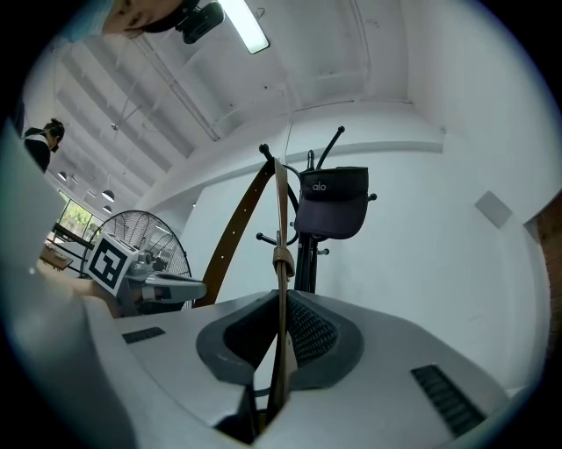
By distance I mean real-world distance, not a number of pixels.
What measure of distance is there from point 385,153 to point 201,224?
61.27 inches

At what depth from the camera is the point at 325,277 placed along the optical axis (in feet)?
1.75

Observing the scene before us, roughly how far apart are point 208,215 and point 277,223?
2.329 feet

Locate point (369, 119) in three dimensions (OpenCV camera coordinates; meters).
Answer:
(0.781, -0.969, 0.895)

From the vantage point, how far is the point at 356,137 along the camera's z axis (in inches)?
32.59

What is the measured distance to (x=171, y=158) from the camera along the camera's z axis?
8.318 ft

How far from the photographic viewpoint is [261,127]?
5.126ft

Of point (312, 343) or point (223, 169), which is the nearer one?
point (312, 343)

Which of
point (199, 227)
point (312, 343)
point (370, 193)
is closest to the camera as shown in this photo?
point (312, 343)

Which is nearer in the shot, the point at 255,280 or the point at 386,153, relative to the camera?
the point at 255,280

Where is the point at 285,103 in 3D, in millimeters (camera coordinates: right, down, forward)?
(31, -1672, 1445)

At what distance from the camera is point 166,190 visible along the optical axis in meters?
2.04

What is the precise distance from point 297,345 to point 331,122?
152.4 centimetres

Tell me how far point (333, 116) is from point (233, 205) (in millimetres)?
1345

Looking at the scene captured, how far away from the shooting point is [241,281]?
672 millimetres

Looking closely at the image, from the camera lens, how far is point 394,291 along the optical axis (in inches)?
15.80

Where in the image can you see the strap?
[280,218]

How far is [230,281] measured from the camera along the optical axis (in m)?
0.69
